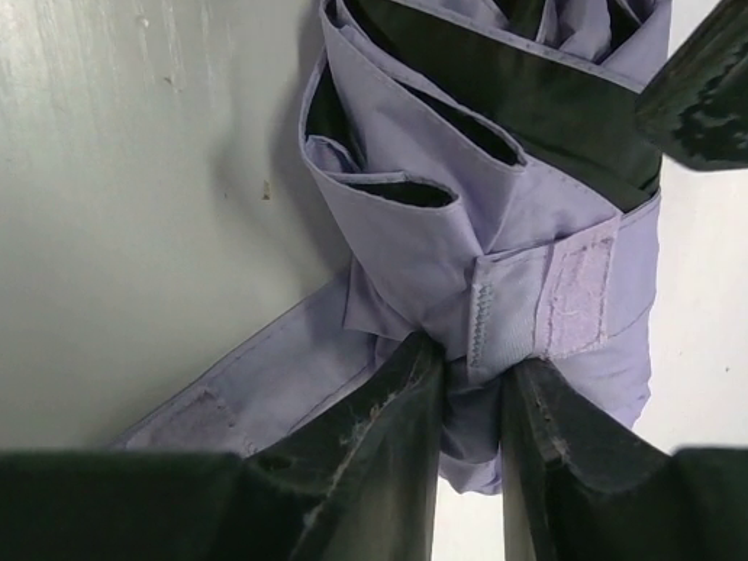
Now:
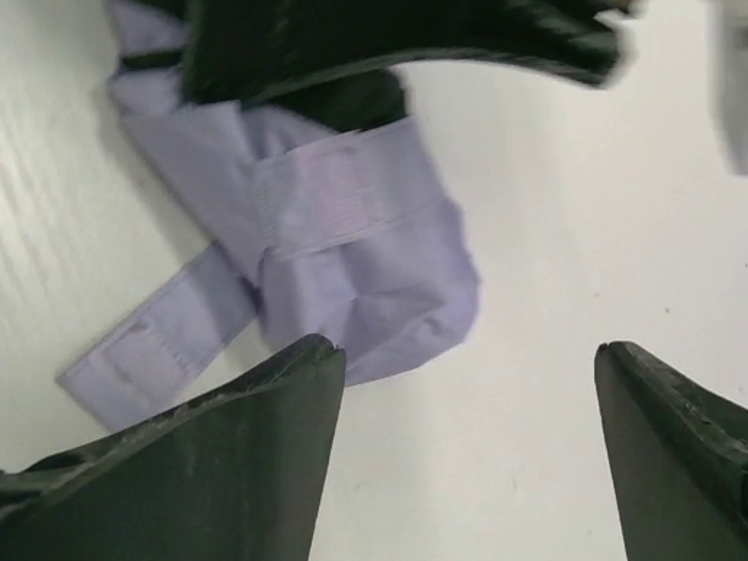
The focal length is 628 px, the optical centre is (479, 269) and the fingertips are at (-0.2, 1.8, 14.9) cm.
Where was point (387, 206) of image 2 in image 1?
[614, 316]
